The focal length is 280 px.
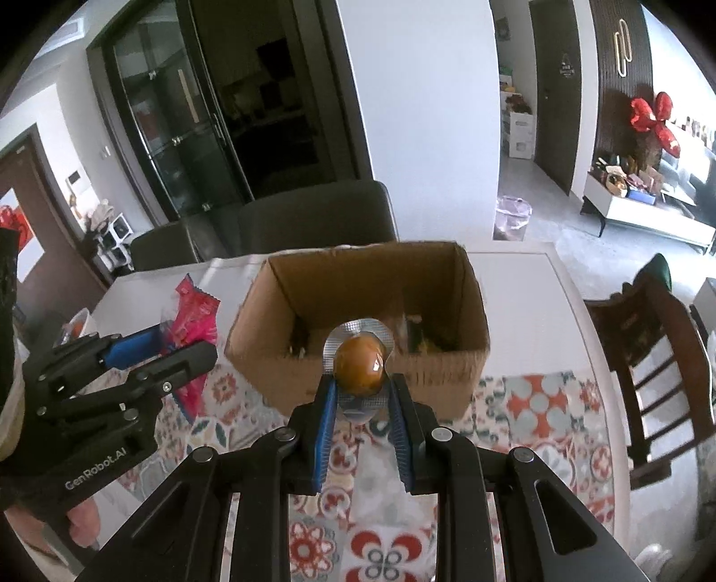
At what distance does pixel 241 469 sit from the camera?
0.062 metres

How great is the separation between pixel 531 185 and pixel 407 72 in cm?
200.6

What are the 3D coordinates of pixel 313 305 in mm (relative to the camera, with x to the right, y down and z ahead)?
(-68, -3, 377)

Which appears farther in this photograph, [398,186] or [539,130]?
[539,130]

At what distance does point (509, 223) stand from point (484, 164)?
0.504 meters

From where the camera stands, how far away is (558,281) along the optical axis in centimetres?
40.4

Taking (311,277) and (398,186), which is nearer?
(311,277)

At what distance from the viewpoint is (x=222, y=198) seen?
4.782ft

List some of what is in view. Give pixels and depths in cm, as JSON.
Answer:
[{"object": "cardboard box", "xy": [358, 287], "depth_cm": 34.1}, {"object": "packaged brown egg", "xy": [360, 365], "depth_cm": 11.0}]

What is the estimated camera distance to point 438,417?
28.2 centimetres

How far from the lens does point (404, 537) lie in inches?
8.57

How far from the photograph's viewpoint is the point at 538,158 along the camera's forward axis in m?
2.373

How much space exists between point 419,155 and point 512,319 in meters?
0.977

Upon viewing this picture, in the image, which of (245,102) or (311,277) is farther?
(245,102)

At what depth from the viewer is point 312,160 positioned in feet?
4.533

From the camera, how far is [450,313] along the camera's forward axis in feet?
1.144

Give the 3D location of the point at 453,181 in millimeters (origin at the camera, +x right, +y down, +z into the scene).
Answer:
(426, -587, 1139)

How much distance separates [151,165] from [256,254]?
1502 mm
